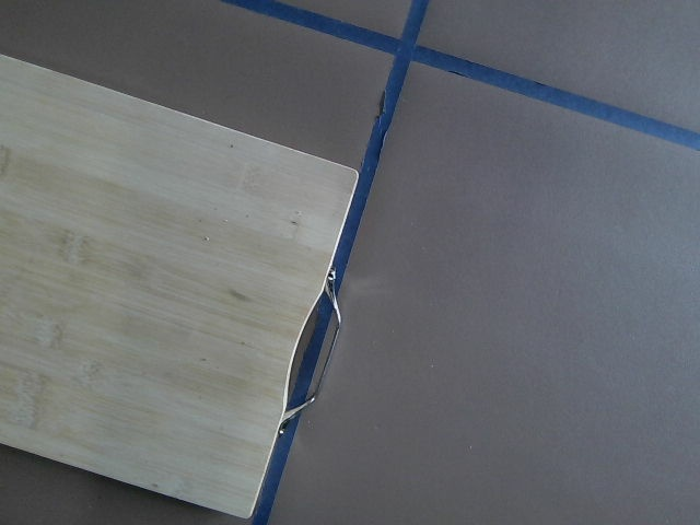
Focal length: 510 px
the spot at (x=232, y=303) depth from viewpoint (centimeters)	32.8
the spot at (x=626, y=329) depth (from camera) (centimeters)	34.1
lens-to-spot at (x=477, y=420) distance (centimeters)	34.5
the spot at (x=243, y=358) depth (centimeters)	33.0
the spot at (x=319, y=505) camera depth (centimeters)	34.8
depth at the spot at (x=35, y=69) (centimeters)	32.1
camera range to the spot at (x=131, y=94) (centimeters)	32.9
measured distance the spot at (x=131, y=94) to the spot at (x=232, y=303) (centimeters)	15.1
